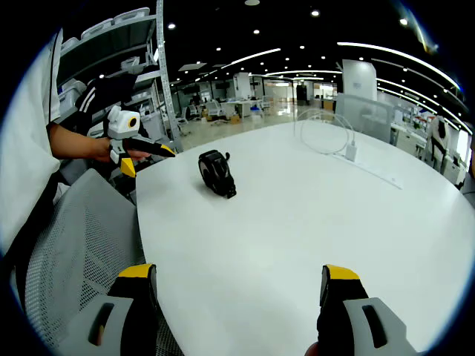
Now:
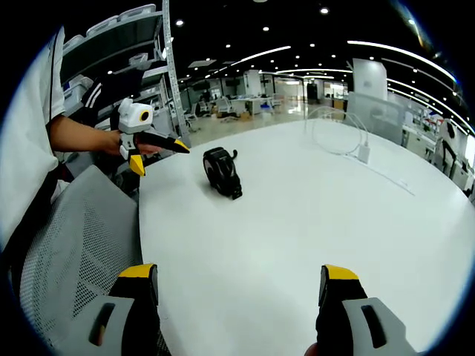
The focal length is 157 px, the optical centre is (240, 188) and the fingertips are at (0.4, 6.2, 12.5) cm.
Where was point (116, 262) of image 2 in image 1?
[118, 262]
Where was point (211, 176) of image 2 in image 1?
[206, 177]
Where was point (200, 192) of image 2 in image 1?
[196, 193]
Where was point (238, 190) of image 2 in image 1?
[232, 190]
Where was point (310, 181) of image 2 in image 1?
[300, 180]
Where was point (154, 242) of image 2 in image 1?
[152, 243]
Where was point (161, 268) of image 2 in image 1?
[160, 268]
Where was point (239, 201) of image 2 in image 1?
[234, 201]
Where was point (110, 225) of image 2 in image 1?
[110, 227]
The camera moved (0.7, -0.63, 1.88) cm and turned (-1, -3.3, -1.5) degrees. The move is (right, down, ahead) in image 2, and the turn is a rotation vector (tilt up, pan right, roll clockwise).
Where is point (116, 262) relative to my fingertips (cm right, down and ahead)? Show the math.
In image 1: (118, 262)
Lens distortion: too large to triangulate
Depth by eye ≈ 17.3 cm
Right of the camera ≈ -19.8 cm
Down from the camera ≈ 11.9 cm
From the fingertips = (right, down, depth) − fingertips = (-19.8, 11.9, 17.3) − (0.4, 6.2, 12.5) = (-20.2, 5.7, 4.8) cm
Would the fingertips close on that exact spot? no
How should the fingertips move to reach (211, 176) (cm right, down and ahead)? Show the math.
In image 1: (206, 177)
Lens distortion: small
Without the rotation = (206, 177) rotated by (1, 3.3, 1.5) degrees = (216, 174)
Parallax in x = 216 − 211 = 5 px, too small to triangulate
Depth by eye ≈ 32.5 cm
Right of the camera ≈ -6.1 cm
Down from the camera ≈ -2.7 cm
From the fingertips = (right, down, depth) − fingertips = (-6.1, -2.7, 32.5) − (0.4, 6.2, 12.5) = (-6.5, -8.9, 20.0) cm
Would the fingertips close on that exact spot? no
